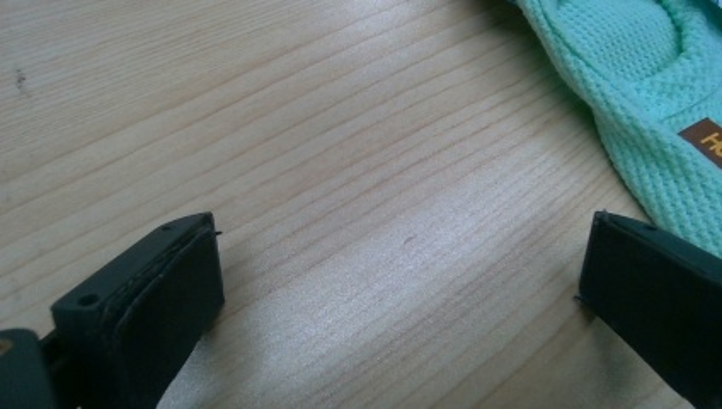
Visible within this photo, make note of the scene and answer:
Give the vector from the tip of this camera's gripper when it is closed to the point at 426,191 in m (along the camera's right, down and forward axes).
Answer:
(0.010, -0.011, -0.004)

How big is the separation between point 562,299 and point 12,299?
14.4 centimetres

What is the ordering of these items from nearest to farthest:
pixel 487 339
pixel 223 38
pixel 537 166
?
1. pixel 487 339
2. pixel 537 166
3. pixel 223 38

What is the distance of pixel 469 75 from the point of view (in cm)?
12.9

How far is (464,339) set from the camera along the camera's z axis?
0.300 feet

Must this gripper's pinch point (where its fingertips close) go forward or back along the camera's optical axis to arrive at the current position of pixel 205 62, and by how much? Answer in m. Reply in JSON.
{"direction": "forward", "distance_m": 0.020}

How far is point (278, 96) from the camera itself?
0.126 metres

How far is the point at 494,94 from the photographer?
12.6 centimetres

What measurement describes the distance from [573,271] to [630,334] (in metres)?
0.028

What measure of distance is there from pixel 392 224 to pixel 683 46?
0.119m

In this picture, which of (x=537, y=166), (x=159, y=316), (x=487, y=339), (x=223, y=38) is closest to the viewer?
(x=159, y=316)

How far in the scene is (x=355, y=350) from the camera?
9.1cm

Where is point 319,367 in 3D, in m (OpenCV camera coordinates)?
(-0.010, 0.039, 0.089)

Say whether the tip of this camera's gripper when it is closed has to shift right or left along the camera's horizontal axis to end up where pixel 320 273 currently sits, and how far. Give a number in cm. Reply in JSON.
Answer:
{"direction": "left", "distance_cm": 2.0}

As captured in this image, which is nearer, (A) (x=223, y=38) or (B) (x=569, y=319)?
(B) (x=569, y=319)

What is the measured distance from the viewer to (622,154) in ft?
0.365

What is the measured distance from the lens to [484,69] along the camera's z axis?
13.1 cm

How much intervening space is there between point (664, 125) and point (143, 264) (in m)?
0.144

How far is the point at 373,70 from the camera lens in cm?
13.1

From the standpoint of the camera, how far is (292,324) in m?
0.093

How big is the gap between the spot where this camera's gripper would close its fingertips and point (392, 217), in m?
0.008

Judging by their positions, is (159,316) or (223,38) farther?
(223,38)

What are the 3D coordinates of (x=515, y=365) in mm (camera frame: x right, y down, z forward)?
(37, 39, 89)

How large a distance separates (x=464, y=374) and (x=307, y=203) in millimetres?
61

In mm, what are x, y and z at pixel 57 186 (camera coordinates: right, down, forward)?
(-93, -6, 112)

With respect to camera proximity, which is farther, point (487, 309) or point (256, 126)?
point (256, 126)

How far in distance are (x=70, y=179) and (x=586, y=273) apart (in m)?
0.149
